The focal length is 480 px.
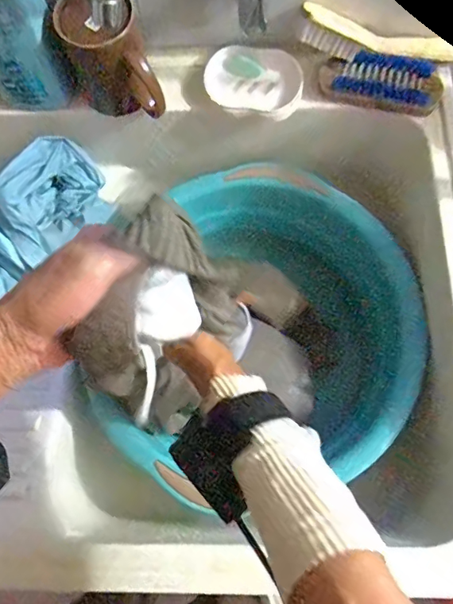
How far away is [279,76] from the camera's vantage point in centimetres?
56.8

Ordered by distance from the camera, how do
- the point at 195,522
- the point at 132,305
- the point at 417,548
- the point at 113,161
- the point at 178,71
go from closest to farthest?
the point at 132,305, the point at 417,548, the point at 195,522, the point at 178,71, the point at 113,161

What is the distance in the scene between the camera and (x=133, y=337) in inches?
10.14

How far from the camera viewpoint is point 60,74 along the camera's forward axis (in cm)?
52.9

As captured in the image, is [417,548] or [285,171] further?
[285,171]

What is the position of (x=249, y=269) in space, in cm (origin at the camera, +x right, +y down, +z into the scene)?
(3.0, -4.3, 64.4)

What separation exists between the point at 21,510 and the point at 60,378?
133 millimetres

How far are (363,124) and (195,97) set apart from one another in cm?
20.8

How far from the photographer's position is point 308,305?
0.618 meters

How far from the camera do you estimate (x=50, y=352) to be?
0.904 feet

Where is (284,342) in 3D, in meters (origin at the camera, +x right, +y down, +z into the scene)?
(0.075, 0.053, 0.627)

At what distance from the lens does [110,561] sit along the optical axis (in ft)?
1.373

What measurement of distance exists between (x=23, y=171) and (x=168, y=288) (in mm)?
379

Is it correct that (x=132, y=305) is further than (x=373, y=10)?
No

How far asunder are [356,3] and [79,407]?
1.870ft

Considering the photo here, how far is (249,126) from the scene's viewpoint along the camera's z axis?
2.006ft

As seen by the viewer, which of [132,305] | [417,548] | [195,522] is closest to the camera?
[132,305]

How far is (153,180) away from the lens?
659 millimetres

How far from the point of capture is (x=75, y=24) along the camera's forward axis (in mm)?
471

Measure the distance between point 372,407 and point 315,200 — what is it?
25.6 centimetres

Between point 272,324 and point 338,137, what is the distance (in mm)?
248

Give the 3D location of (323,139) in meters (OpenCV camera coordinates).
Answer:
(0.120, -0.201, 0.597)

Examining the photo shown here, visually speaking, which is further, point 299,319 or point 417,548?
point 299,319
